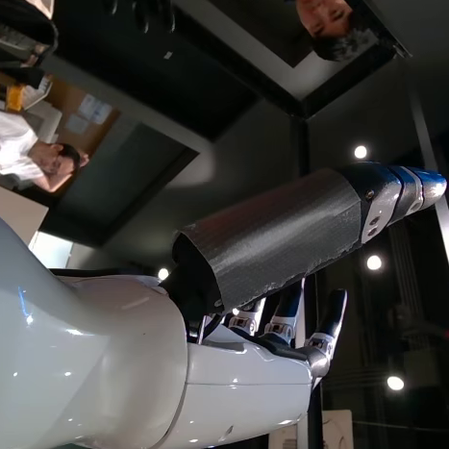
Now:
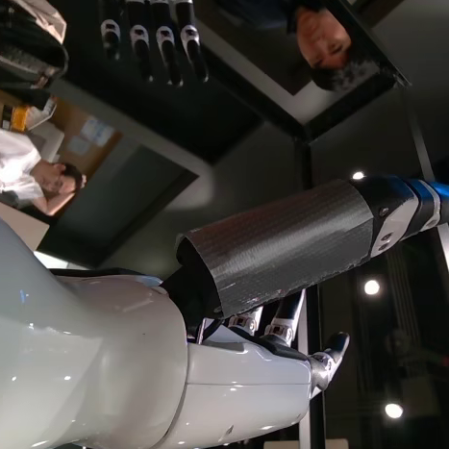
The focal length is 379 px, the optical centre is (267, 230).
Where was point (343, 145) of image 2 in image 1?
[345, 118]
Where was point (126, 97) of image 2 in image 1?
[122, 73]
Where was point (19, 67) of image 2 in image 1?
[8, 45]
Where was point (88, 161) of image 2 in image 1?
[88, 139]
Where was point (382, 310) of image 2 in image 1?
[384, 283]
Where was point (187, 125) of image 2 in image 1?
[185, 101]
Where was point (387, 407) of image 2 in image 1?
[390, 379]
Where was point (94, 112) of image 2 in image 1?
[90, 89]
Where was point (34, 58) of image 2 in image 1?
[21, 34]
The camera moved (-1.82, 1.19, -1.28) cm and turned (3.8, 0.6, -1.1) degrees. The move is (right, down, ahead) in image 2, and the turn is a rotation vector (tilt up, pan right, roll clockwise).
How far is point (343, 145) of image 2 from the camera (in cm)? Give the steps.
Match in image 1: (345, 118)
Lens distortion: small
Without the rotation = (345, 118) rotated by (-3.8, -0.6, 1.1) degrees = (341, 146)
Shift in x = 341 - 343 = -2 px, too small to triangulate
Estimated depth ≈ 356.4 cm
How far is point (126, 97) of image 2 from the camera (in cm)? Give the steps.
Match in image 1: (122, 73)
Lens distortion: small
Without the rotation = (122, 73) rotated by (-3.8, -0.6, 1.1) degrees = (124, 98)
Shift in x = 124 - 126 = -2 px, too small to triangulate
Estimated depth ≈ 337.8 cm
